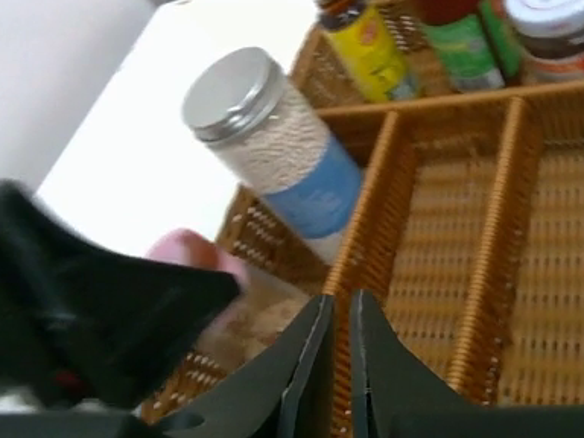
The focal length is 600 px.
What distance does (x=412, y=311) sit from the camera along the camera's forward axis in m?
0.358

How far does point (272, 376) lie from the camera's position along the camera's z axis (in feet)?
0.299

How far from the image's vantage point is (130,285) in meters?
0.249

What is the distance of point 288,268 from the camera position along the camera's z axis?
43.3cm

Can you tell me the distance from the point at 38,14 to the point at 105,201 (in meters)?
0.326

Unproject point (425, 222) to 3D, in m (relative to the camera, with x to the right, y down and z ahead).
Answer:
(0.088, 0.003, 0.389)

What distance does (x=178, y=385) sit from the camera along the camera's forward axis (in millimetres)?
371

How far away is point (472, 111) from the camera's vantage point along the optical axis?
1.187 feet

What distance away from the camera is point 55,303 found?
0.219 meters

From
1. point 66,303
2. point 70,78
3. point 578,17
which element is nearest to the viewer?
point 66,303

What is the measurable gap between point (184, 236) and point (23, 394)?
10.7 cm

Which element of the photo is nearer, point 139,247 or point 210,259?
point 210,259

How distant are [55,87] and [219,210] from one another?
0.429 meters

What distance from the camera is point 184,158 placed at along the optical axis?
24.00 inches

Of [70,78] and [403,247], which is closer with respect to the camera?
[403,247]

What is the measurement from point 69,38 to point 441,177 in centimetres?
63.9

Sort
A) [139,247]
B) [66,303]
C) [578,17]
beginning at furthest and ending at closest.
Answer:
[139,247] → [578,17] → [66,303]

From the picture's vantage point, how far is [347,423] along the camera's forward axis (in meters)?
0.336

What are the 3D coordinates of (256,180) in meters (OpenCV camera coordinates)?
(-0.019, -0.022, 0.339)

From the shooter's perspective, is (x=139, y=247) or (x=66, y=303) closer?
(x=66, y=303)

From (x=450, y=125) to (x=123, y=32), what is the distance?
2.197 ft

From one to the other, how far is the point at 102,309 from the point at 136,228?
35.8 cm

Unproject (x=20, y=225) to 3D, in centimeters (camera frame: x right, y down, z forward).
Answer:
(-9.2, 0.2, 21.5)
